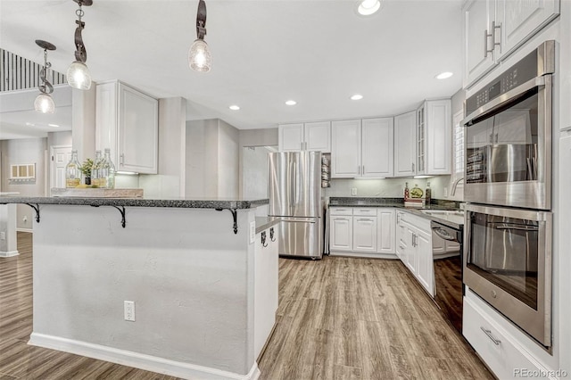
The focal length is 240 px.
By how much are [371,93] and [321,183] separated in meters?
1.66

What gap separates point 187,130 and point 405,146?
409 centimetres

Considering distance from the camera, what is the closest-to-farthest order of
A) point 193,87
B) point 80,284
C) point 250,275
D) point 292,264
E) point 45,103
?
1. point 250,275
2. point 80,284
3. point 45,103
4. point 193,87
5. point 292,264

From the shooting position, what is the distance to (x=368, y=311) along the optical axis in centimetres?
232

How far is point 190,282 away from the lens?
5.02 ft

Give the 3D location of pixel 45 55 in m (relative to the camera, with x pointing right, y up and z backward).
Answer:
(-2.28, 1.28, -2.32)

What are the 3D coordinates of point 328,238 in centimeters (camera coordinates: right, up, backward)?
(77, -87, -436)

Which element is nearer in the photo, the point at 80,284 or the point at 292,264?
the point at 80,284

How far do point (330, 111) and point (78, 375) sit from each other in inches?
160

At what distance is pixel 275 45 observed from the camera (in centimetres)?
221

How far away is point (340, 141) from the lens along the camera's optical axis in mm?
4527

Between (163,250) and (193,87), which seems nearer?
(163,250)

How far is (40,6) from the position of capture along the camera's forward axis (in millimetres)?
1758

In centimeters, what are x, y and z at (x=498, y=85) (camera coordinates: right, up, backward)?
(117, 58, -134)

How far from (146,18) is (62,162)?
17.5 feet

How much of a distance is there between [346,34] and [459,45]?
1.07 metres

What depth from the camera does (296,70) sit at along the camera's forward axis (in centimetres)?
268

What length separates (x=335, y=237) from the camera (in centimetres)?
429

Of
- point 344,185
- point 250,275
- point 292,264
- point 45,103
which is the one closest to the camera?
point 250,275

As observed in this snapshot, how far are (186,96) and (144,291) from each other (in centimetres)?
278

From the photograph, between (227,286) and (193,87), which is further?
(193,87)

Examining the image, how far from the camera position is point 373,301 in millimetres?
2529

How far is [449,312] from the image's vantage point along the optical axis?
2.05 metres
